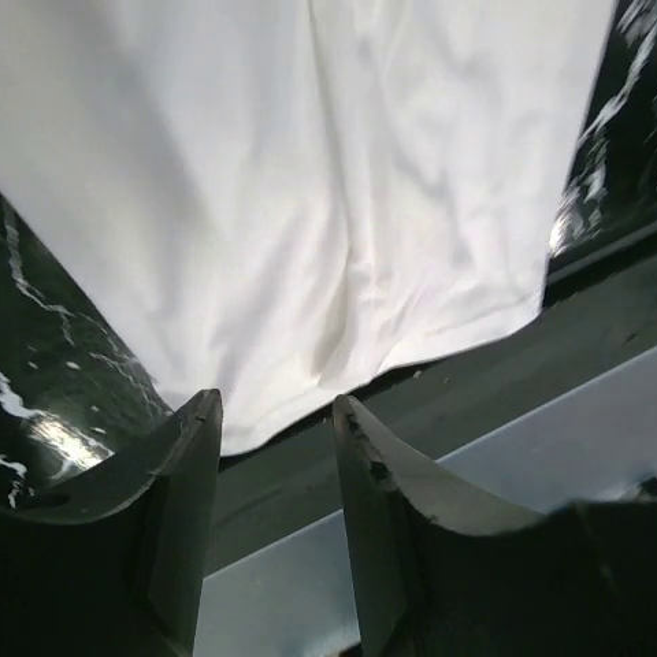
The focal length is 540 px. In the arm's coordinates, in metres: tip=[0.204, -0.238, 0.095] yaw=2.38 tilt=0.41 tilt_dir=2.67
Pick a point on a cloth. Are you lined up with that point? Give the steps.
Cloth: at (299, 195)
Where the gripper would land: (207, 267)
Error right in the image ≈ 0.034 m
Error up in the image ≈ 0.025 m
Image right, in the arm's axes = (cos(yaw), sin(yaw)) = (cos(2.38), sin(2.38)) = (-0.724, 0.690)
Image up, in the arm's axes = (-sin(yaw), cos(yaw)) = (-0.690, -0.724)
Move = error right × image right + error up × image up = 0.034 × (-0.724, 0.690) + 0.025 × (-0.690, -0.724) = (-0.042, 0.005) m
Target = tip + move = (0.204, -0.238) + (-0.042, 0.005) = (0.162, -0.233) m
Length of the move = √((-0.042)² + 0.005²) = 0.042 m
Lined up (within 0.02 m)? 0.042 ≥ 0.02, so no
